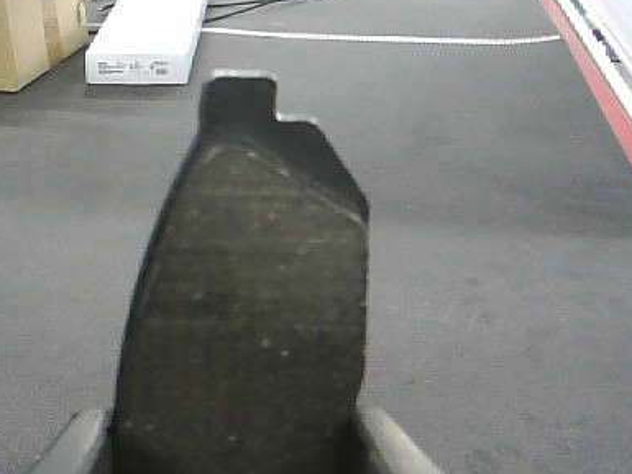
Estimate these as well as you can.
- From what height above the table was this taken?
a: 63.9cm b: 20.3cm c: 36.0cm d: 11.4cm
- c: 36.0cm
